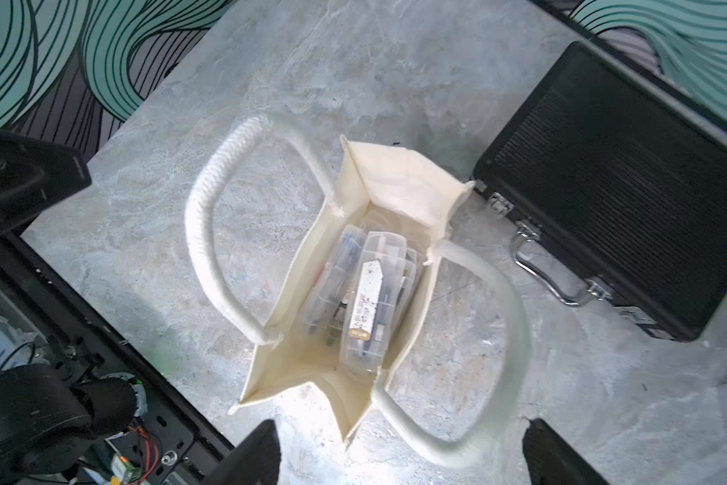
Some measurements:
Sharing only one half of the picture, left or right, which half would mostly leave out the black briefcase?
left

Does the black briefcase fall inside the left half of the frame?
no

